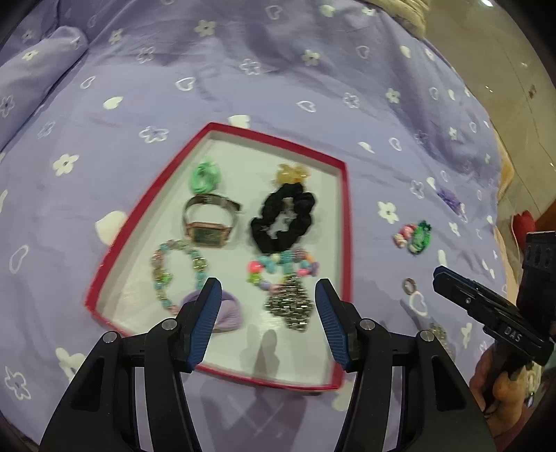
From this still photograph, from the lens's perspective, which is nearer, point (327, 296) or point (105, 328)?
point (327, 296)

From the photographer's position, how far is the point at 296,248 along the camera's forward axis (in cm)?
21.5

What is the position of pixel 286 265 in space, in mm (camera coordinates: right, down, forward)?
(18, 35, 204)

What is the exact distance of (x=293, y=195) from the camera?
0.766ft

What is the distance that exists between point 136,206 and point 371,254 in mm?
271

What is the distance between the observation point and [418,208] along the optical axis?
0.336 meters

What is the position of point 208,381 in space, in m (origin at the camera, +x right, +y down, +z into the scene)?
(-0.044, 0.114, 0.125)

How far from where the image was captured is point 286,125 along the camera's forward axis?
34.4cm

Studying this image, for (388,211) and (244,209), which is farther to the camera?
(388,211)

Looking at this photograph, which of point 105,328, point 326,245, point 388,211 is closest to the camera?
point 105,328

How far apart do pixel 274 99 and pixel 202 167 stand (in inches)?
8.77

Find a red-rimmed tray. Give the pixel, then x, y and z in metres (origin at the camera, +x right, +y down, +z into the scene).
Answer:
(348, 223), at (0.089, -0.006, 0.227)

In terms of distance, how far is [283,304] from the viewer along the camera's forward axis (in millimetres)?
179

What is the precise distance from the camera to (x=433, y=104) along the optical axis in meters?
0.393

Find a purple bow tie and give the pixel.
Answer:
(228, 315)

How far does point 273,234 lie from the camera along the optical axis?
220mm

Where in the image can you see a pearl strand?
[440,334]

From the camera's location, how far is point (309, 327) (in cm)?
17.7

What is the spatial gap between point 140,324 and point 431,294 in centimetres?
36.0

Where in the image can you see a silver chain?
(290, 306)

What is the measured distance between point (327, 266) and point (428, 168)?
0.481m

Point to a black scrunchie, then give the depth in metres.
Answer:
[283,217], 0.235 metres

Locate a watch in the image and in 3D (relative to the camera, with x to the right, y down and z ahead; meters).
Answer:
(209, 226), at (-0.053, -0.002, 0.189)
